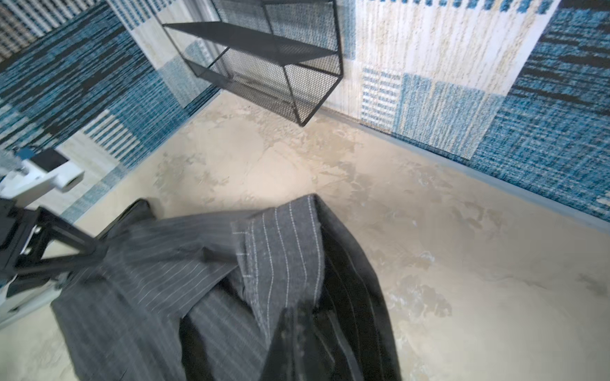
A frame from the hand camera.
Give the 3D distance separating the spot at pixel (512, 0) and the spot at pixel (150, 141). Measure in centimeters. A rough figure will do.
73 centimeters.
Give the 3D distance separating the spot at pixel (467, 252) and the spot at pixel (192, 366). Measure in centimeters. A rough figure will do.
38 centimeters.
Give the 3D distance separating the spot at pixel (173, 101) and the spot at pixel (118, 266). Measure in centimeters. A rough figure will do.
43 centimeters.
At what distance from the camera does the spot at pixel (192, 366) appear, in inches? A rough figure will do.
11 inches.
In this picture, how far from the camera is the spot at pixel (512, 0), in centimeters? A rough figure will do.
24 centimeters.
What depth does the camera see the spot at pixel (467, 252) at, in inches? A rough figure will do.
13 inches.
